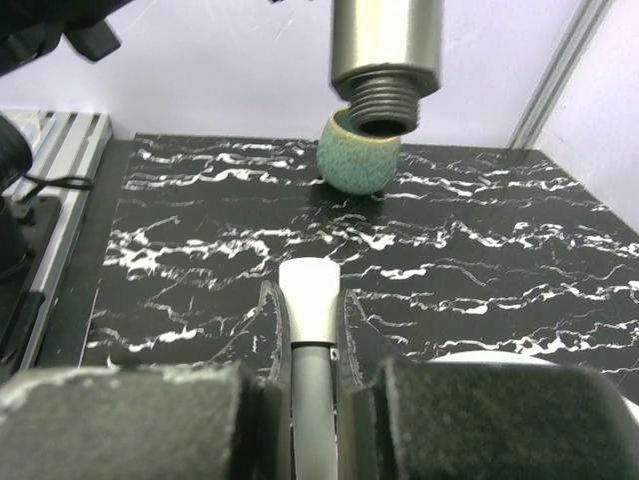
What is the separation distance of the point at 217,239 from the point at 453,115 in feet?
1.62

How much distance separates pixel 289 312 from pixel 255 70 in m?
0.53

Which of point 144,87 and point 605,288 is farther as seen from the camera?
point 144,87

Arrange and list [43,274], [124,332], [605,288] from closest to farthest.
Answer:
[124,332] → [43,274] → [605,288]

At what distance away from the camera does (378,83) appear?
0.10 m

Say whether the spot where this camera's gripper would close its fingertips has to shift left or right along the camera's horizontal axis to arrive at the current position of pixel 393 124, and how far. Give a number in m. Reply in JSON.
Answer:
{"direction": "right", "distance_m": 0.022}

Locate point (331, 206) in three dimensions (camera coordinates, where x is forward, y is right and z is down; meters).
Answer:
(0.495, 0.011, -0.048)

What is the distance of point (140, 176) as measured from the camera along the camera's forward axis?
1.567 feet

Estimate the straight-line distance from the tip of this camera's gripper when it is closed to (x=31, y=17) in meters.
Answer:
0.19

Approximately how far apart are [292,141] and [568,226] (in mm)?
422

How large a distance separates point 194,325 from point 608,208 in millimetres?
637

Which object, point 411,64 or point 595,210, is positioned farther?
point 595,210

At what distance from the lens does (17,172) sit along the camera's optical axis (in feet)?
0.95

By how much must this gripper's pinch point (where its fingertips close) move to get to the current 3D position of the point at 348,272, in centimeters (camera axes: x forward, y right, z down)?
(26.3, 2.9, 1.0)

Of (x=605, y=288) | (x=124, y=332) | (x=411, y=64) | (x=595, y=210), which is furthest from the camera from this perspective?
(x=595, y=210)

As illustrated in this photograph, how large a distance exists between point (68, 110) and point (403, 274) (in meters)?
0.53

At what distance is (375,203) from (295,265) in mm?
394

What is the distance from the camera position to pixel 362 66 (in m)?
0.10

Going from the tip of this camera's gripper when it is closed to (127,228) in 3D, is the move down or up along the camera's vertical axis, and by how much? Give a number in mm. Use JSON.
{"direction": "up", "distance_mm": 36}

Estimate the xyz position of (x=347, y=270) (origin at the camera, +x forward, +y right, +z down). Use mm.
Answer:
(414, 26, 28)

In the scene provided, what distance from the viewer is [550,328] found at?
400 millimetres

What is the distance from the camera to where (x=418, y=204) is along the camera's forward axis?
0.53m

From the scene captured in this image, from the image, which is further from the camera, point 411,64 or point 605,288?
point 605,288

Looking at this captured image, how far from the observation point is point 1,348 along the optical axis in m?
0.28

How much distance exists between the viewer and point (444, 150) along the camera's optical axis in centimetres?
66.8

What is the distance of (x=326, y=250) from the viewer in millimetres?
432

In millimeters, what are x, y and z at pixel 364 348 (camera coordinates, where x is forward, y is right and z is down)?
(86, 9, 23)
